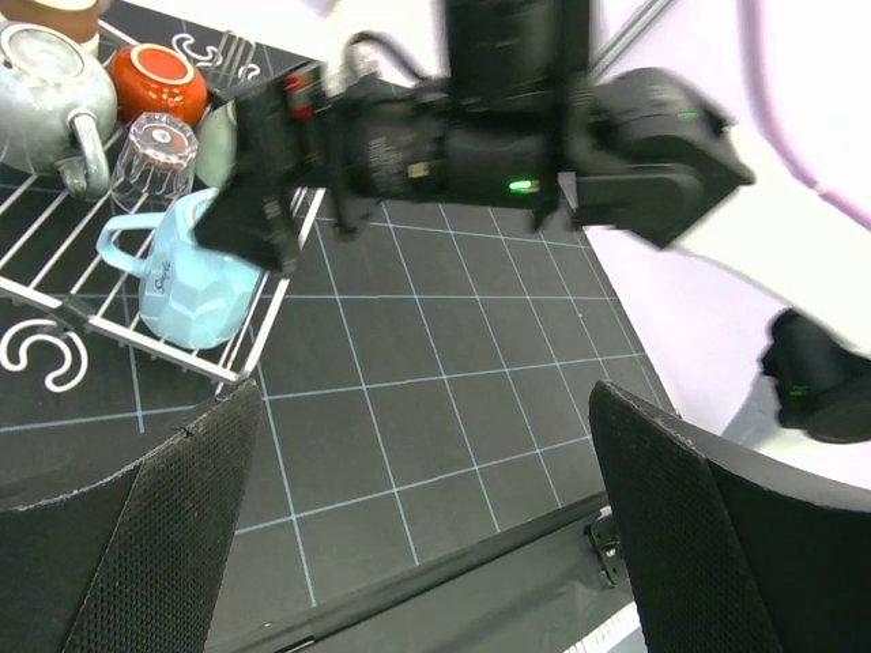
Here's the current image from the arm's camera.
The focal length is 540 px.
How big is the gap between the gripper tips and the light blue cup near x=195, y=289?
A: 3.1 inches B: 5.8 inches C: 1.7 inches D: 10.7 inches
D
How big is the gap between the gripper tips and the dish rack near x=74, y=312?
A: 12.7 inches B: 37.2 inches C: 21.7 inches
A
How big is the gap between the gripper tips and the beige cup near x=215, y=135?
A: 4.1 inches B: 8.4 inches C: 17.3 inches
C
